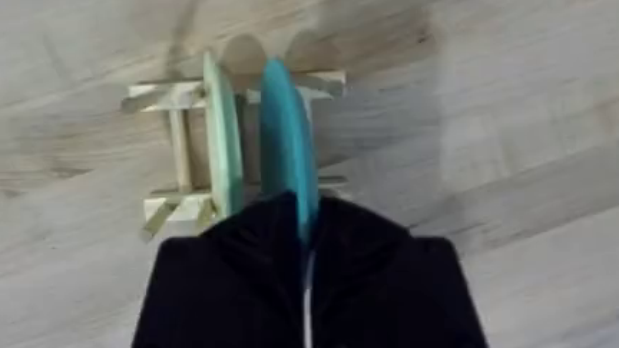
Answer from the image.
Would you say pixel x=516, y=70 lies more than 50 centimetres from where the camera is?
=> No
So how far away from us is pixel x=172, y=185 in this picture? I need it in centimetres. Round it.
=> 33 centimetres
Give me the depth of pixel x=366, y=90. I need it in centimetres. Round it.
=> 33 centimetres
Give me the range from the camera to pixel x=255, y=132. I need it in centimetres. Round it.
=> 32 centimetres
